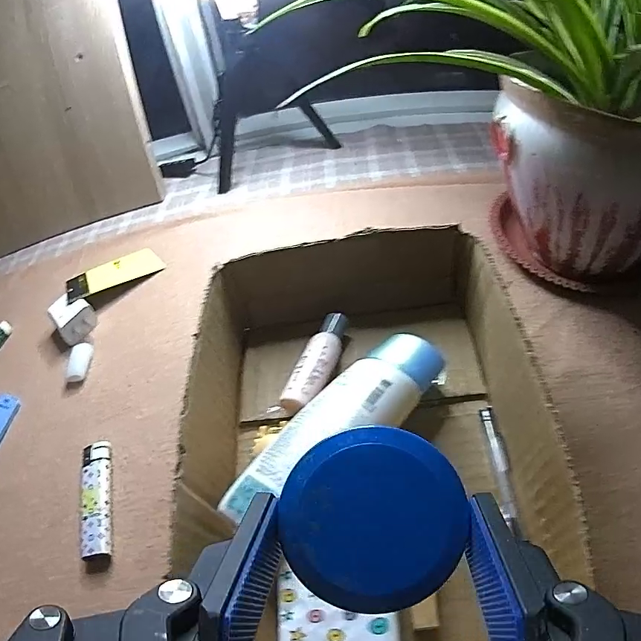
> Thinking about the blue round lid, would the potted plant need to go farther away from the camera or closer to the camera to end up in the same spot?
Closer
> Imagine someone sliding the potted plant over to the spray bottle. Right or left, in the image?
Left
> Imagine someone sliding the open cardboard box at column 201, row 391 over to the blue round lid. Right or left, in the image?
Right
